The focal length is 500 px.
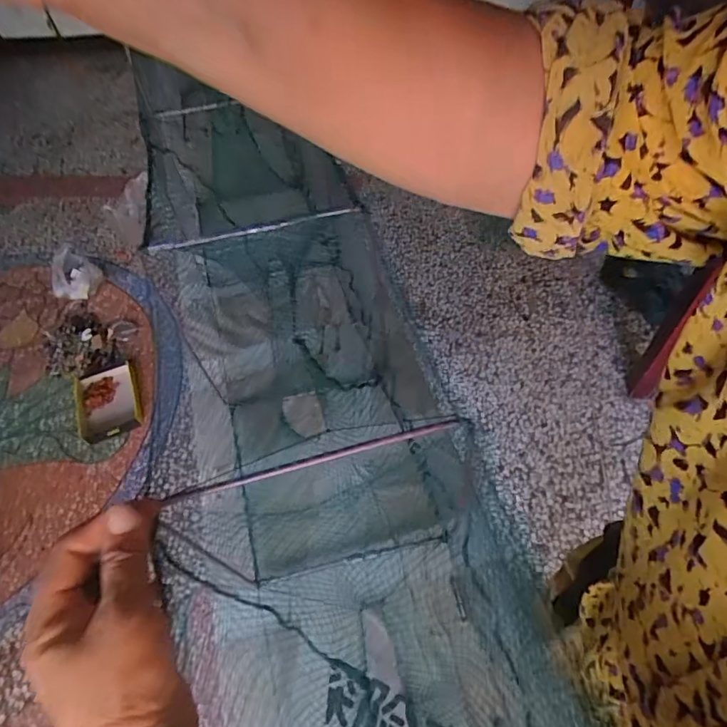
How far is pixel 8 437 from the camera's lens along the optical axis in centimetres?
139.7

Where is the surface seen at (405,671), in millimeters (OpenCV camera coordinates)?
(39, 288, 469)

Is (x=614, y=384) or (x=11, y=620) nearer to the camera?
(x=11, y=620)

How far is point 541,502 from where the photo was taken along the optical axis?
1.262m

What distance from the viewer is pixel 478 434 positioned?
1.380 meters

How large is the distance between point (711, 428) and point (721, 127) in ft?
0.410

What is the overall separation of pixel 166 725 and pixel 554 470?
1.246 m

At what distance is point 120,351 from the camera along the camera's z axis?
155.0 cm

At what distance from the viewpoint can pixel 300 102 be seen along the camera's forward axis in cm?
17.9

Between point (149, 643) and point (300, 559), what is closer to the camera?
point (149, 643)

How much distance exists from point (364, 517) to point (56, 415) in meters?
1.241

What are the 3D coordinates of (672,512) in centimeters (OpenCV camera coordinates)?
(15.2, 7.3, 24.6)

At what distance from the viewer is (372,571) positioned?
0.511m

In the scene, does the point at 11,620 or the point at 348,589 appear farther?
the point at 11,620

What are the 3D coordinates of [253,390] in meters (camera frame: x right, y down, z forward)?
(-0.141, 0.035, 0.641)

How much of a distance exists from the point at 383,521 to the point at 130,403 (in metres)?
1.148

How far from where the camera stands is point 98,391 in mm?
1462

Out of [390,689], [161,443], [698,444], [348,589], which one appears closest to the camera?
[698,444]

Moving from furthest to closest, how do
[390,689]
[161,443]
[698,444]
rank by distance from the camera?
[161,443], [390,689], [698,444]

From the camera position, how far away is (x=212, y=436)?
63.0 centimetres

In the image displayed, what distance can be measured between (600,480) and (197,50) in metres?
1.351

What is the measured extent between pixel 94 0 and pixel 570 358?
1.531 meters

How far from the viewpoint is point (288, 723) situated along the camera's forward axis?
44.6 cm
